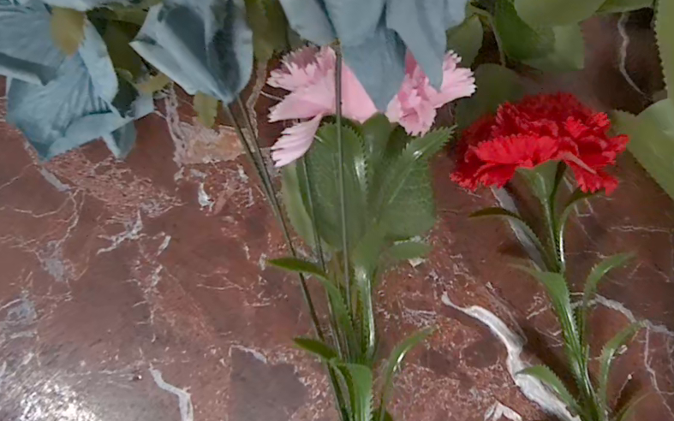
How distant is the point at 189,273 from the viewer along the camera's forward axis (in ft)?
0.86

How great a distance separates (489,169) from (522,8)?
6.7 centimetres

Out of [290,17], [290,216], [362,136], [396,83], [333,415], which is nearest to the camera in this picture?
[290,17]

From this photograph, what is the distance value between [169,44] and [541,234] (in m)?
0.19

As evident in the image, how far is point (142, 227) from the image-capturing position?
0.26 meters

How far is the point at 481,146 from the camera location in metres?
0.24

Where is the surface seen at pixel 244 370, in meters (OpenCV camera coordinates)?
(-0.038, 0.063, 0.265)

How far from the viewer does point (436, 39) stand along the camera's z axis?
150 millimetres

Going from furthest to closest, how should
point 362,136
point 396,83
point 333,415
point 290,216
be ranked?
point 333,415, point 290,216, point 362,136, point 396,83

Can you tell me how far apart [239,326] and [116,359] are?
0.05 m

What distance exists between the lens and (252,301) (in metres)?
0.27

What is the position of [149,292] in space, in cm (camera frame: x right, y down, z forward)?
(-7.7, 3.1, 26.1)

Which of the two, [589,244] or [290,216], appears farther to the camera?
[589,244]

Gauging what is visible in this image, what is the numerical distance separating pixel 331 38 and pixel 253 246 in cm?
13.1

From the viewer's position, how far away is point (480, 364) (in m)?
0.27

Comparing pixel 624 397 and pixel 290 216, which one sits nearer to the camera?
pixel 290 216

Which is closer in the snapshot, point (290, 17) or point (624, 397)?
point (290, 17)

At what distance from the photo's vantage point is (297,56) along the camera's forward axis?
18.7cm

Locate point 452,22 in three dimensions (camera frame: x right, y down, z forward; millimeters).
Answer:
(33, -49, 154)

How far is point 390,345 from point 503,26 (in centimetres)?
14.7

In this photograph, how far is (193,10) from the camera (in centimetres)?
18.0

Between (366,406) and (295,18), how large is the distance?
14.1cm

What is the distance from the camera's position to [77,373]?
10.18 inches
